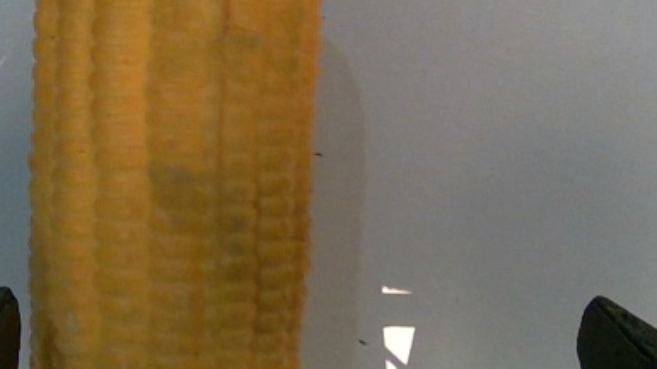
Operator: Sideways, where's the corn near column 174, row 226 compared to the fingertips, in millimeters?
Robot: 18 mm left.
